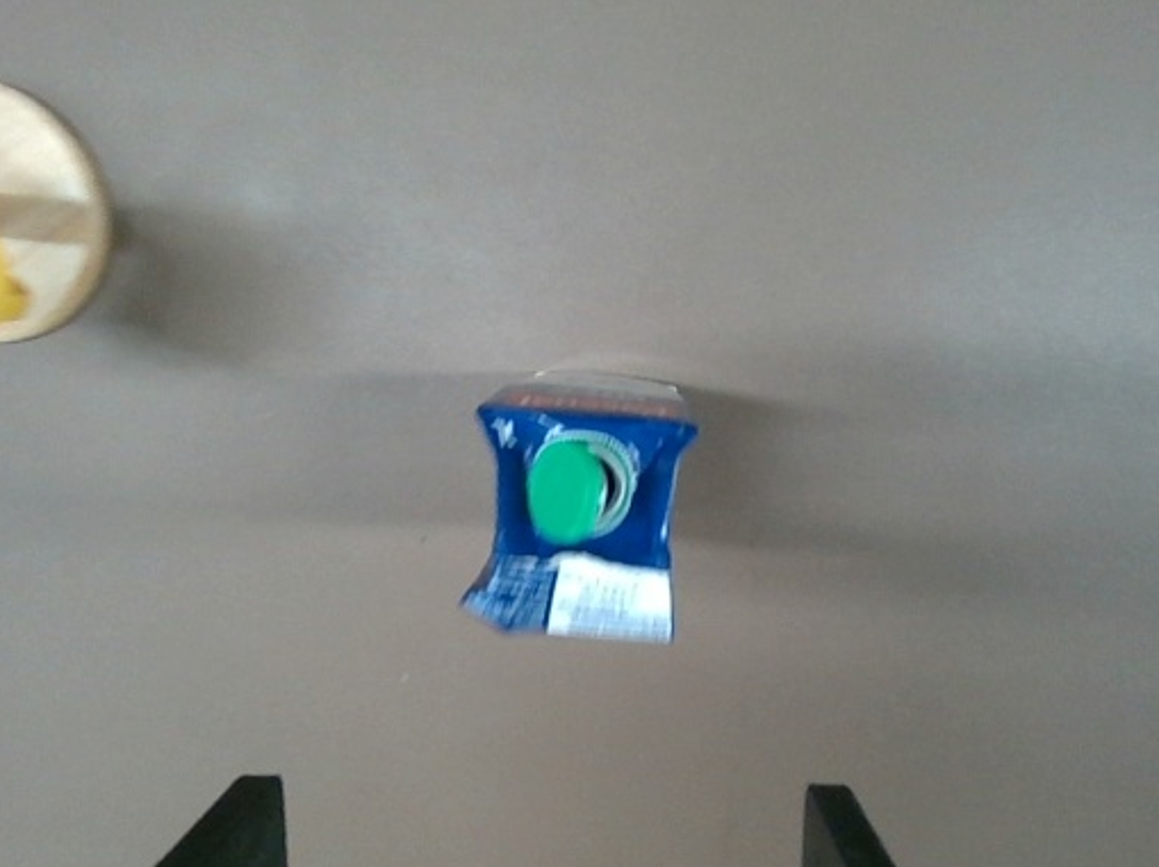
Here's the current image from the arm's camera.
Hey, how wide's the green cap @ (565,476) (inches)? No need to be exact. It's about 1 in across.
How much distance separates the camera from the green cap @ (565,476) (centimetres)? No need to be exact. Maybe 26 cm.
